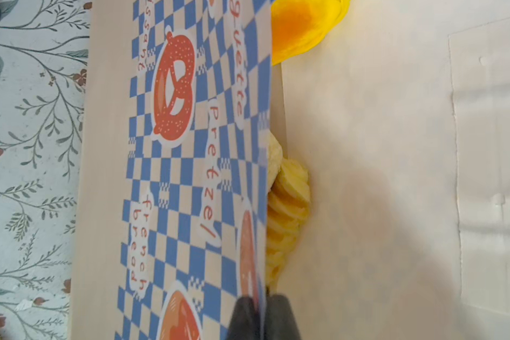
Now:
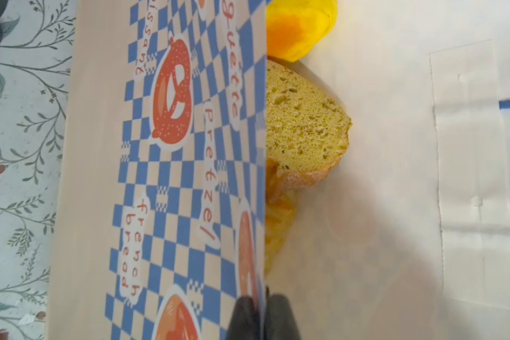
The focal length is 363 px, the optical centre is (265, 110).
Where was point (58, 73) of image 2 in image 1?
[58, 55]
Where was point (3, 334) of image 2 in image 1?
[0, 319]
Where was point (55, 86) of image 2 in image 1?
[55, 69]
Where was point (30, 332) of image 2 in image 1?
[27, 318]
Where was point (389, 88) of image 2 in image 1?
[399, 76]
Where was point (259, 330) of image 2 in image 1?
on the gripper
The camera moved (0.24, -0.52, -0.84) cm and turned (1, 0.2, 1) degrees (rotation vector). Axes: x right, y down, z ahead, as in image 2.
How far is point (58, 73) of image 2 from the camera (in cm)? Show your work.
In image 1: (58, 55)
Lens distortion: small
Without the rotation = (58, 55) rotated by (-1, -0.2, -1) degrees = (56, 65)
Disparity in y = 65 - 73 = -8 px, too small to triangulate
Depth by eye ≈ 35.1 cm
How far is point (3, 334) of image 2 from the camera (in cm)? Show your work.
In image 1: (0, 319)
Lens distortion: small, but non-square pixels can throw off triangulation
Depth by eye ≈ 30.8 cm
